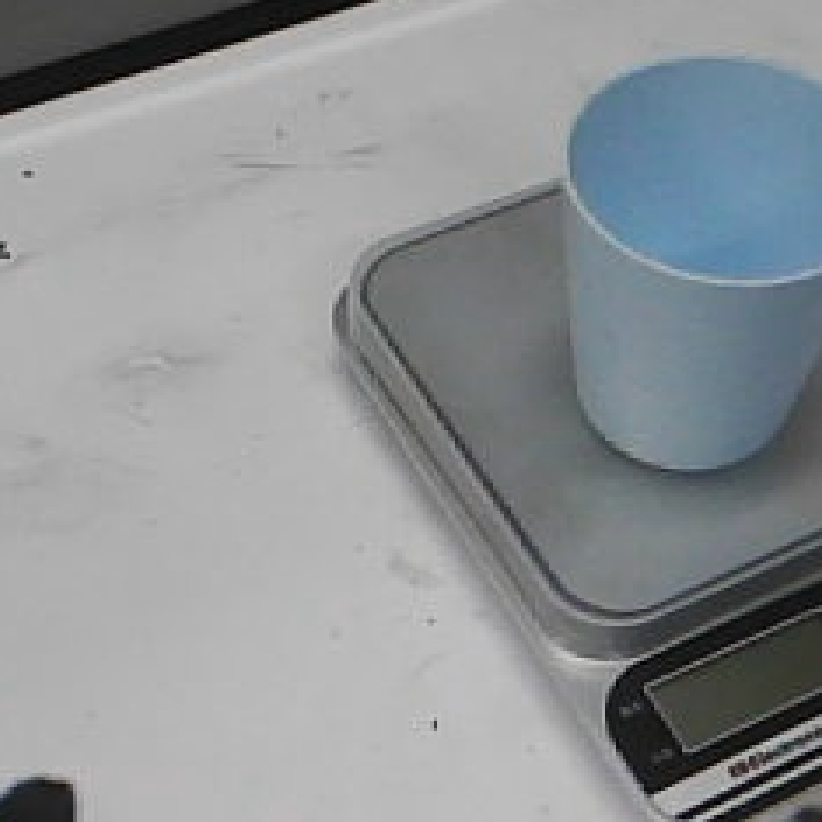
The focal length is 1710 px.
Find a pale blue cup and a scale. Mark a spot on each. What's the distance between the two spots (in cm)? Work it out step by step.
Pale blue cup: pixel (725, 180), depth ~ 43.4 cm
Scale: pixel (788, 631), depth ~ 43.3 cm
Difference across the image ~ 11.5 cm
Depth difference = 43.4 - 43.3 = 0.1 cm
Total distance = sqrt(difference across the image**2 + depth difference**2) = sqrt(11.5**2 + 0.1**2) = 11.5 cm
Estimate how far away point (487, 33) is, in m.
0.61
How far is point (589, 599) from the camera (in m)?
0.42
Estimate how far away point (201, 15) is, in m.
0.60
